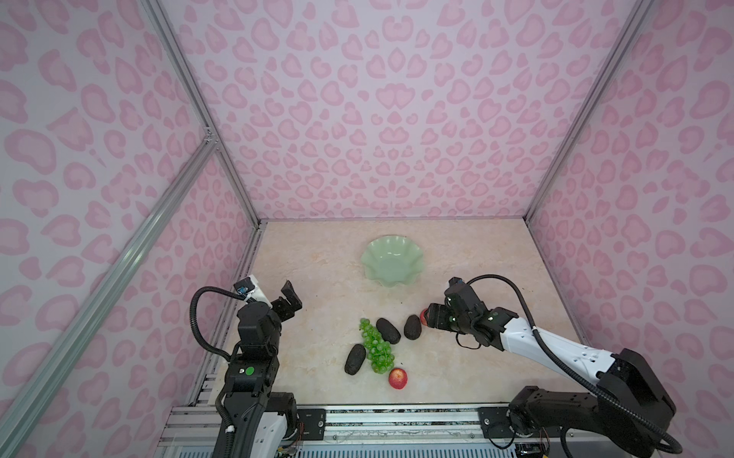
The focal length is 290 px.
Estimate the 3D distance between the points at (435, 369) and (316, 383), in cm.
34.6
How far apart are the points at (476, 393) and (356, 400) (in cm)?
33.8
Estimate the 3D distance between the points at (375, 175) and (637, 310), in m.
0.90
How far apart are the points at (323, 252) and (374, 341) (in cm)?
42.9
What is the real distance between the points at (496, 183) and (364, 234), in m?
0.56
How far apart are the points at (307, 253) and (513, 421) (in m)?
0.84
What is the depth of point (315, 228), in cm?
121.7
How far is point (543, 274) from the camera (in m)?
1.06
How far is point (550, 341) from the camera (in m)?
0.52
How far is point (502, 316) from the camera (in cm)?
61.4
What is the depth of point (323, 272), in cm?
107.2
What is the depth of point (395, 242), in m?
1.09
